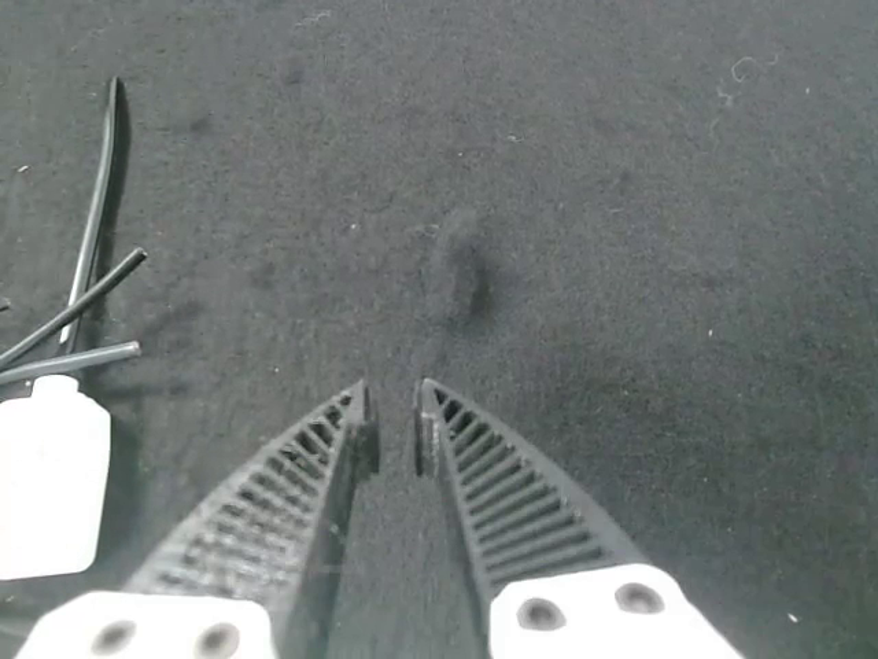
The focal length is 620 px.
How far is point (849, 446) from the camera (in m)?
0.18
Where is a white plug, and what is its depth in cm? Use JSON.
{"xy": [52, 431], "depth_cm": 18.3}
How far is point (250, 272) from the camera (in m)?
0.21
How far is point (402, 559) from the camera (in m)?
0.18
